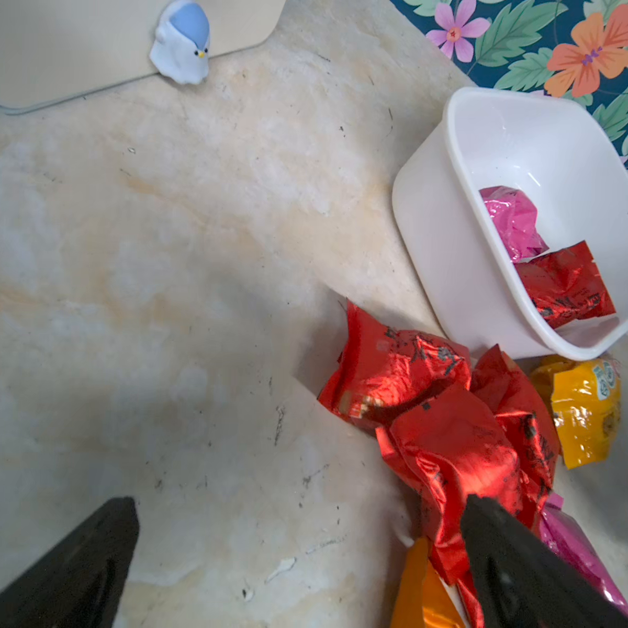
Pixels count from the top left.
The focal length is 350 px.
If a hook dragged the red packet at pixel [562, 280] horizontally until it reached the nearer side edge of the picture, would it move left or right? Right.
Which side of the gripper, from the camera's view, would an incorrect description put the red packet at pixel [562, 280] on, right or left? Left.
